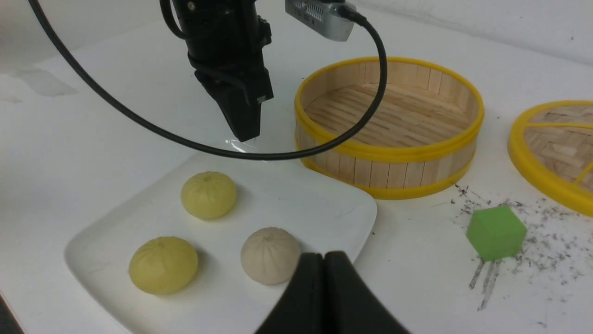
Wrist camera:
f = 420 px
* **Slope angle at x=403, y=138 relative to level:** 1°
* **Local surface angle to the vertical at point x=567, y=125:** 76°
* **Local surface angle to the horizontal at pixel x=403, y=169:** 88°
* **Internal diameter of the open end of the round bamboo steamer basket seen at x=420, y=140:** 0.21 m
